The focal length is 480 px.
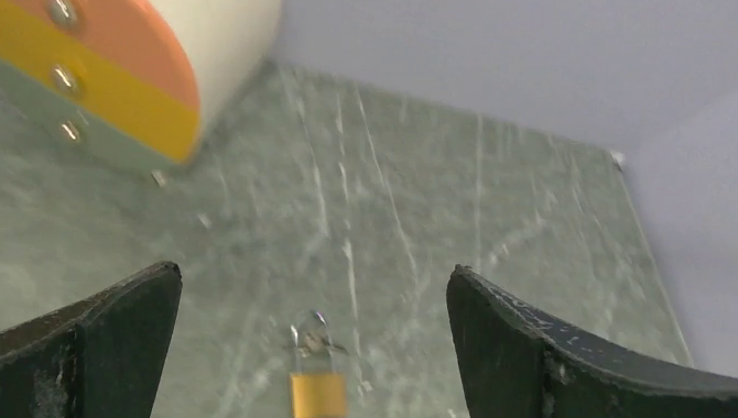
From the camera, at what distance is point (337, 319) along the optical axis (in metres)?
0.549

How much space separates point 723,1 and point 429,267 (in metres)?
0.543

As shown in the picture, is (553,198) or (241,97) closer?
(241,97)

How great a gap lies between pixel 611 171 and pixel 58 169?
0.938m

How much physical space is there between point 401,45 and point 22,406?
2.244 ft

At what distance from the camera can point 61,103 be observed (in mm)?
428

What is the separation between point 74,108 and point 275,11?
0.713ft

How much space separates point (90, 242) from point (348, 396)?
1.036ft

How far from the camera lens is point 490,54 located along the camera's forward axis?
727 mm

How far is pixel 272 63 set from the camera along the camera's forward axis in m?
0.687

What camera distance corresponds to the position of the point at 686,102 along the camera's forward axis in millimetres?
880

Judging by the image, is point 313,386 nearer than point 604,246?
Yes

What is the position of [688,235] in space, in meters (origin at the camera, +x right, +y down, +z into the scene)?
(0.573, 0.049, 0.895)

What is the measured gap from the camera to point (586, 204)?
0.875 metres

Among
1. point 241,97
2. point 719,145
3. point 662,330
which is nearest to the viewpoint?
point 241,97

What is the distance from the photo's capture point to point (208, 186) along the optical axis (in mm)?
550

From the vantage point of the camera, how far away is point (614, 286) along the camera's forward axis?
31.71 inches

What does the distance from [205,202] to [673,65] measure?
2.461 ft

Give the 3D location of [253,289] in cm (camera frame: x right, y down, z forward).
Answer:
(-12.8, 9.0, 51.9)

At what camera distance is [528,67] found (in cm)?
76.2

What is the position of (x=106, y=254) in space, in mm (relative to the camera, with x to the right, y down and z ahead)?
(-268, 47, 463)

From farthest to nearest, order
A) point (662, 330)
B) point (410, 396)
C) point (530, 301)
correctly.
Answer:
point (662, 330)
point (530, 301)
point (410, 396)

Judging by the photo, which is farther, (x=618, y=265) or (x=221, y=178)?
(x=618, y=265)
